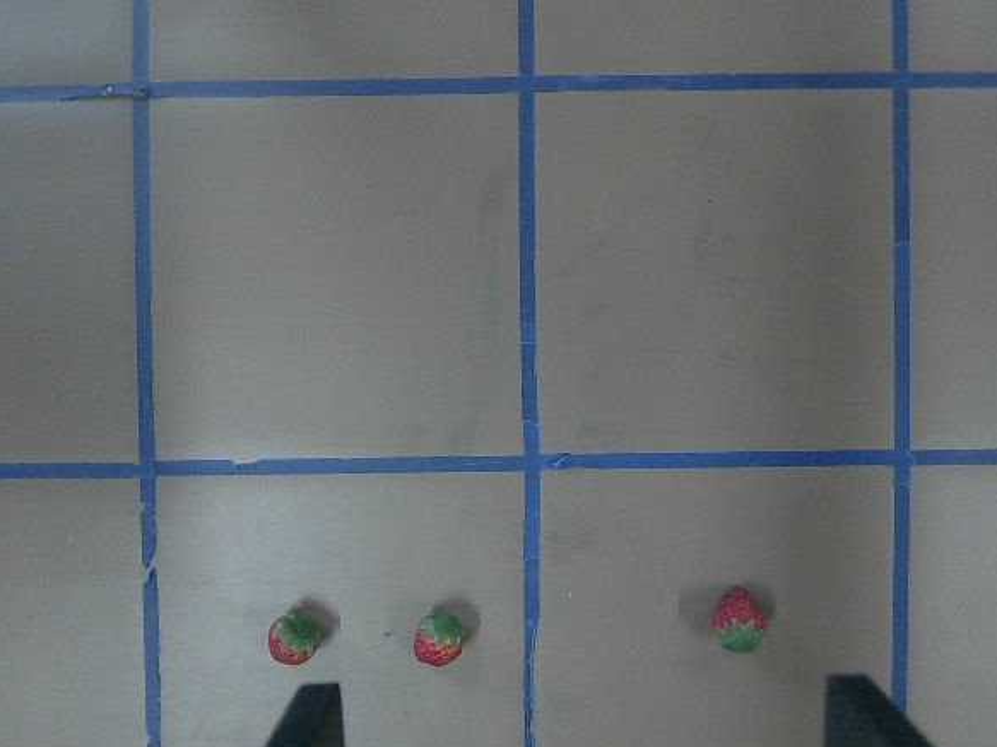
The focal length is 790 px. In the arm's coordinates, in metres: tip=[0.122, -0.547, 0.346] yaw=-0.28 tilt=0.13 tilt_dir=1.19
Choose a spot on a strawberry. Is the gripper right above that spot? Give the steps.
Strawberry: at (739, 623)
Spot straight below the gripper: (537, 518)
Error right in the image ≈ 0.121 m
Error up in the image ≈ -0.064 m
Image right, in the arm's axes = (cos(yaw), sin(yaw)) = (cos(-0.28), sin(-0.28)) = (0.961, -0.276)
Image up, in the arm's axes = (-sin(yaw), cos(yaw)) = (0.276, 0.961)
Move = error right × image right + error up × image up = 0.121 × (0.961, -0.276) + (-0.064) × (0.276, 0.961) = (0.099, -0.095) m
New position = tip + move = (0.122, -0.547) + (0.099, -0.095) = (0.221, -0.642) m
Distance to move = √(0.099² + (-0.095)²) = 0.137 m
Lined up (within 0.02 m)? 0.137 ≥ 0.02, so no
